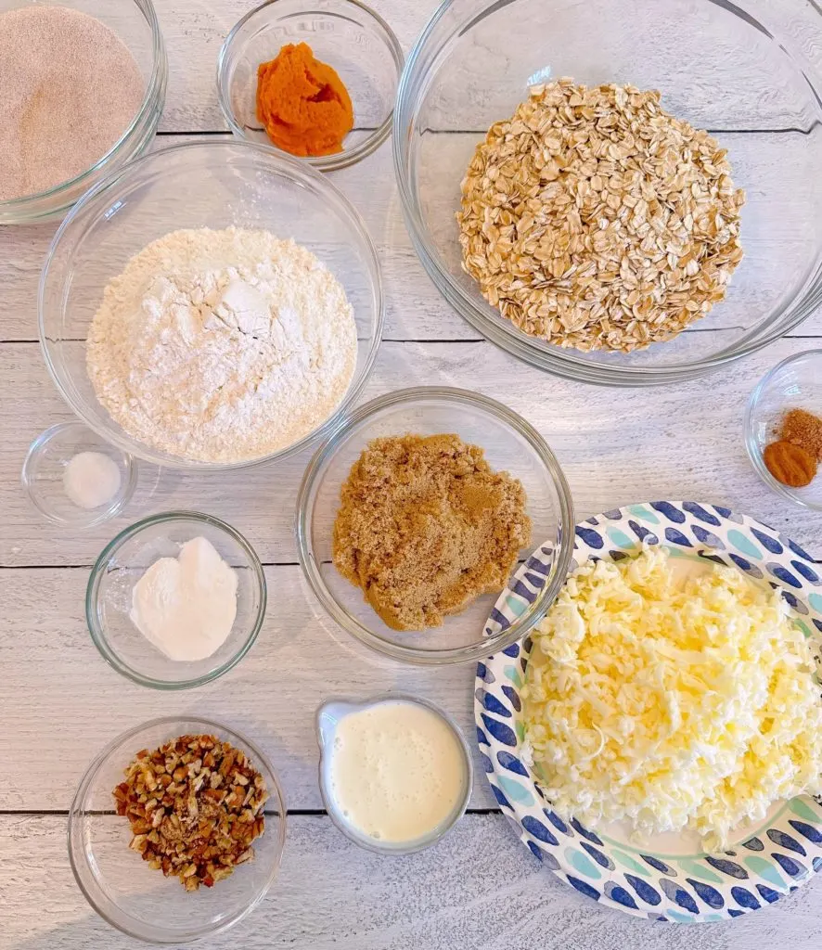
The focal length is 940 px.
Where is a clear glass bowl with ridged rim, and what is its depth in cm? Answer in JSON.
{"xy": [197, 204], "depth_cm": 48.1}
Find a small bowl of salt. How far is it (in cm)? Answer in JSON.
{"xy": [174, 600], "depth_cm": 47.1}
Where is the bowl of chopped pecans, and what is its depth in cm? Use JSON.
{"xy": [177, 830], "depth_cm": 45.6}
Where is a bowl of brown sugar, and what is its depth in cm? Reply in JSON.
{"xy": [430, 523], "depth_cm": 44.9}
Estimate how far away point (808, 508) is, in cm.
49.8
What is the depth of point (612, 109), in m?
0.445
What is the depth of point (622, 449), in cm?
50.1
